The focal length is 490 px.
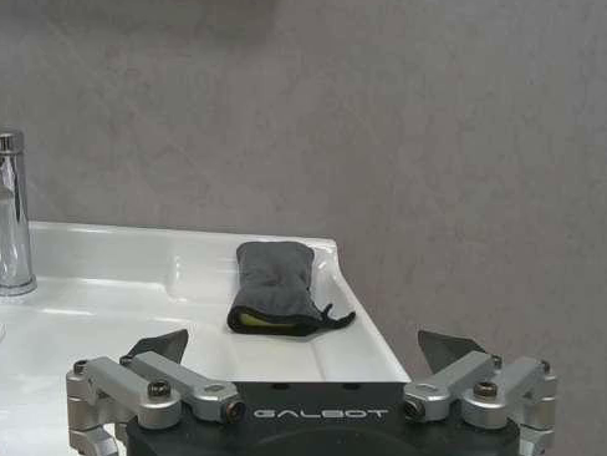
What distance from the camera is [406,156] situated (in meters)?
0.67

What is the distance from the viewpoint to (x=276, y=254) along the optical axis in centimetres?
58.4

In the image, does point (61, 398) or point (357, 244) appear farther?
point (357, 244)

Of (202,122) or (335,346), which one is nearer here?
(335,346)

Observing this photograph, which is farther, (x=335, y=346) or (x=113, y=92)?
(x=113, y=92)

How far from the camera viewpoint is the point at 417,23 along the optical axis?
626 mm

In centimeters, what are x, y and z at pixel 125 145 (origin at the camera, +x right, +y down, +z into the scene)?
(-22.8, -10.6, 60.5)

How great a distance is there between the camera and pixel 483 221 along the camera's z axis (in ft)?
2.34

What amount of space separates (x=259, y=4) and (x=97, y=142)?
10.45 inches

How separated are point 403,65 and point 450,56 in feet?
0.21

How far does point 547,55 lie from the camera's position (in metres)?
0.66

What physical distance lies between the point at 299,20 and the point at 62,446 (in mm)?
553

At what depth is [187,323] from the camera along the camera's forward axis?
1.775 feet

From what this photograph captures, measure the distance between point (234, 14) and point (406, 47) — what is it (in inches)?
8.82

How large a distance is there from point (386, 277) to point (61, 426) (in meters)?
0.46

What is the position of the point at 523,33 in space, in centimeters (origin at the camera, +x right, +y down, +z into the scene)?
(29.0, -25.8, 64.9)

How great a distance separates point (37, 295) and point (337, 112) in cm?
43.5

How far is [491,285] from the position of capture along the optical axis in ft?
2.43

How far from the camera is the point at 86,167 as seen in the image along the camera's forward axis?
1.984 feet

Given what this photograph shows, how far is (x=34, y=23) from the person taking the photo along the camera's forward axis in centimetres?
55.5

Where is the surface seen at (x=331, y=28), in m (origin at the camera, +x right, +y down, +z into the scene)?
(0.035, -0.252, 0.611)
